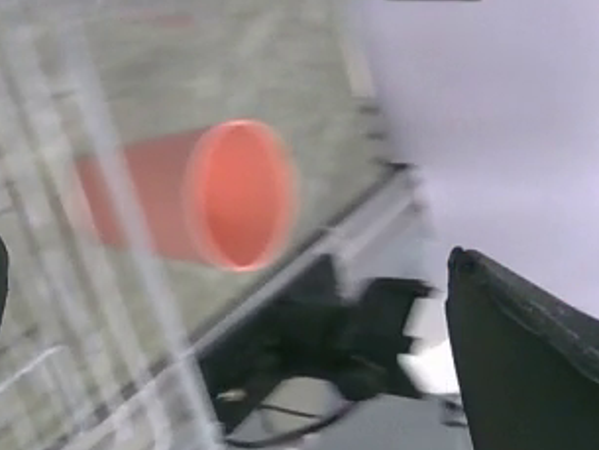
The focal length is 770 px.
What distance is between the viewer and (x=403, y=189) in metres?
0.87

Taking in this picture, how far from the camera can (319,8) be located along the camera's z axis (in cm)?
73.8

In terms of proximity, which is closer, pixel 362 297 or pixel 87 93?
pixel 87 93

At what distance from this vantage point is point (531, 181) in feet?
2.66

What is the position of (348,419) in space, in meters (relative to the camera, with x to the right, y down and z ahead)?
(0.047, 0.191, 0.777)

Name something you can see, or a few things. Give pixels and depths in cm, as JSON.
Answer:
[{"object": "salmon cup", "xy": [218, 195], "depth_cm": 49.4}]

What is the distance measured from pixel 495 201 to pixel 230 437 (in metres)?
0.40

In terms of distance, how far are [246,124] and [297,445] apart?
0.36 meters

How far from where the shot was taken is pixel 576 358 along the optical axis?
0.310ft

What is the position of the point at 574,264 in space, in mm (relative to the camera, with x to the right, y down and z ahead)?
(287, 40, 828)

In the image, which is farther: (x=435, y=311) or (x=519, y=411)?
(x=435, y=311)

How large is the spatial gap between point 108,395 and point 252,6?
342mm

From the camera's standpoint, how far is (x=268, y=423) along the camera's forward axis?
2.177 ft

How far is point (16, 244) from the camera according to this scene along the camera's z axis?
0.47m

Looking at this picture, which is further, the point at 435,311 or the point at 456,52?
the point at 456,52

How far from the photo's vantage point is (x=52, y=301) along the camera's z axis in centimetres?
48.9

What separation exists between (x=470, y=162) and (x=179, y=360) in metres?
0.41

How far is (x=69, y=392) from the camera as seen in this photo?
49.9 centimetres
